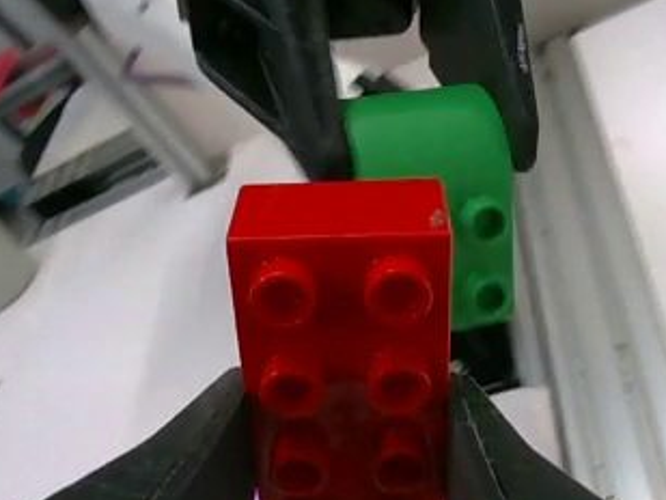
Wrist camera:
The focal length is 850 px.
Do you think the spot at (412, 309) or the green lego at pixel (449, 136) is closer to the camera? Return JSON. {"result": "spot at (412, 309)"}
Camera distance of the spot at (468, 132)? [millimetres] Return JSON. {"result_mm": 164}
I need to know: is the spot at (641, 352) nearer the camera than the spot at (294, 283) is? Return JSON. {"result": false}
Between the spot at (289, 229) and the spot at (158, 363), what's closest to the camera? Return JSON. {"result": "spot at (289, 229)"}
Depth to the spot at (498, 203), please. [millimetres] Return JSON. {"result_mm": 163}
